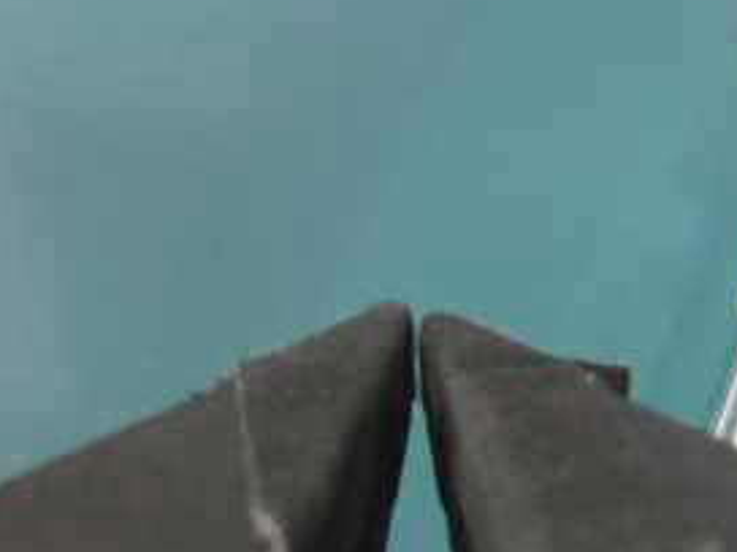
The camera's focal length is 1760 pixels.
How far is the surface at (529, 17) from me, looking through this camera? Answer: About 337mm.
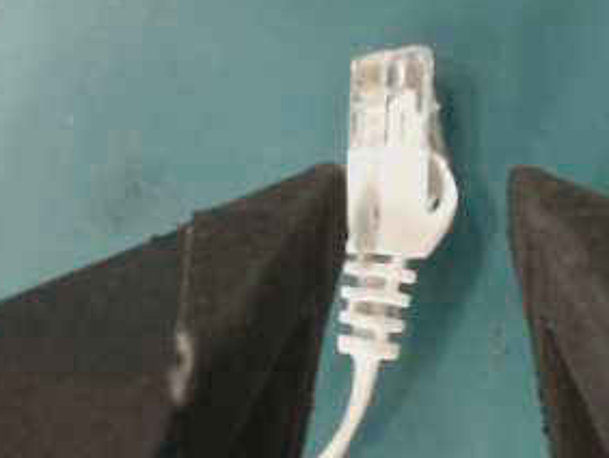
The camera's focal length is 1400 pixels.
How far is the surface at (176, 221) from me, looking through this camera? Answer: About 183mm.
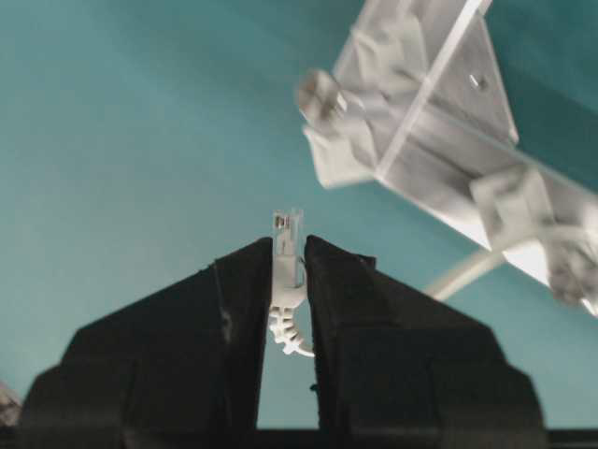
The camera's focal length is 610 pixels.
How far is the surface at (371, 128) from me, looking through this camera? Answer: About 191mm.
